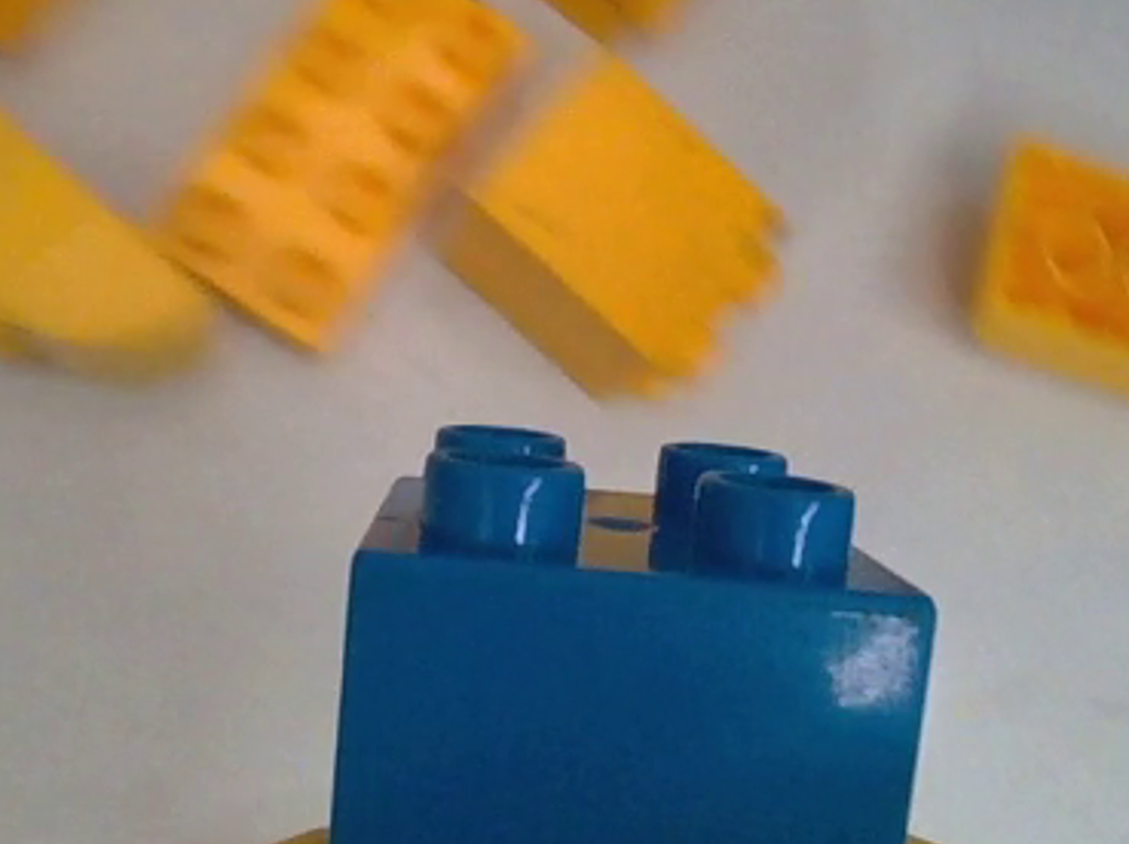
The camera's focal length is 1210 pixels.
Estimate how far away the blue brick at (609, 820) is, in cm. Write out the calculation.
Actual span ~ 3.0 cm
Edges: (336, 800), (903, 843)
Span in pixels = sqrt((903 - 336)**2 + (843 - 800)**2) = 569 px
Depth = focal length * actual span / span in pixels = 1210 * 3.0 / 569 = 6.4 cm
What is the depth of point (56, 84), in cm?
18.6
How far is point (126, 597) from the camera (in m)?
0.179
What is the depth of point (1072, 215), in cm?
20.4
